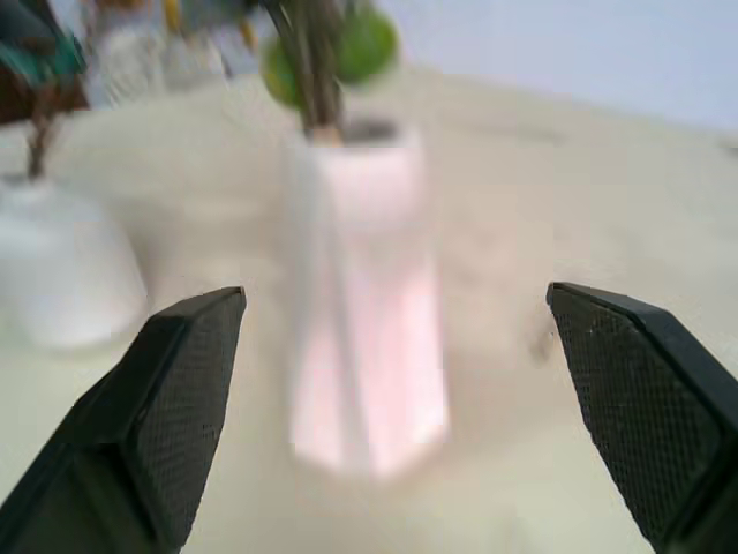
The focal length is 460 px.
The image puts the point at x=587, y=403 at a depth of 8.5 centimetres.
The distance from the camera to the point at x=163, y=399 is 6.2 centimetres.
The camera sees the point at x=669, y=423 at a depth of 6.4 centimetres.
